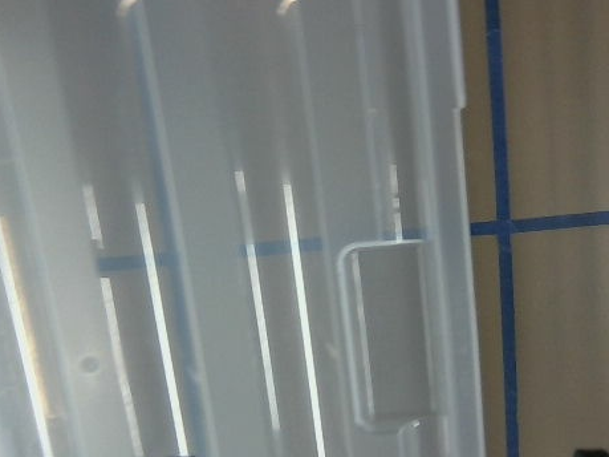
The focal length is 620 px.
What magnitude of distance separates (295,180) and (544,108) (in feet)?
0.606

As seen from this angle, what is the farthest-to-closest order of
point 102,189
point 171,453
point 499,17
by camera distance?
point 171,453 → point 102,189 → point 499,17

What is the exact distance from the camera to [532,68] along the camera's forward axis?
1.406 ft

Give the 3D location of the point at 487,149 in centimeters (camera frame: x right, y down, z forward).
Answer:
(13.1, -5.7, 43.9)

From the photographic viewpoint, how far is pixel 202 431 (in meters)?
0.479

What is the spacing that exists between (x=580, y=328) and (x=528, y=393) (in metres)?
0.064

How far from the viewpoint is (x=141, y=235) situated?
45.6 centimetres

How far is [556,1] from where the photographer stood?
42.1cm

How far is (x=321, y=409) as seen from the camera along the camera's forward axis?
0.473m

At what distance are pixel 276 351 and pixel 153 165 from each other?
16.4cm

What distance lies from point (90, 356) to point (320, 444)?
188 mm

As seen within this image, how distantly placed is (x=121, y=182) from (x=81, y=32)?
0.105 metres

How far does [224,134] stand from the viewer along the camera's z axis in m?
0.442

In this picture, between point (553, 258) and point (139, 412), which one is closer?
point (553, 258)

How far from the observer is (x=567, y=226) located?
445 mm

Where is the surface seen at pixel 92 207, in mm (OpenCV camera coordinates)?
(-153, -15, 454)

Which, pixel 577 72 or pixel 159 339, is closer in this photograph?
pixel 577 72

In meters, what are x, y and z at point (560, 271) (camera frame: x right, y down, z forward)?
(0.191, 0.032, 0.451)

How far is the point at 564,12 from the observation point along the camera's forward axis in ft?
1.383

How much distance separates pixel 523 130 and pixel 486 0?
9.3 centimetres

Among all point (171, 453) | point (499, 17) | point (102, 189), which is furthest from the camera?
point (171, 453)

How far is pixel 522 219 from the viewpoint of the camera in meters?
0.446

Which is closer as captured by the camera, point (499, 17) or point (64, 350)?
point (499, 17)
